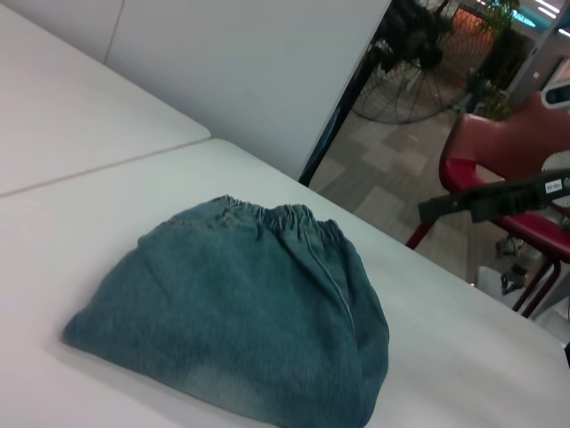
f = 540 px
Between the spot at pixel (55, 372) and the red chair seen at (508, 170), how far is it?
Roughly 57.1 inches

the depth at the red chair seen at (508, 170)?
Roughly 60.7 inches

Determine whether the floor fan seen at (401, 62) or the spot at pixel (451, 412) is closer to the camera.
The spot at pixel (451, 412)

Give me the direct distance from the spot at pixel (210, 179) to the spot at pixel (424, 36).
Roughly 38.5 inches

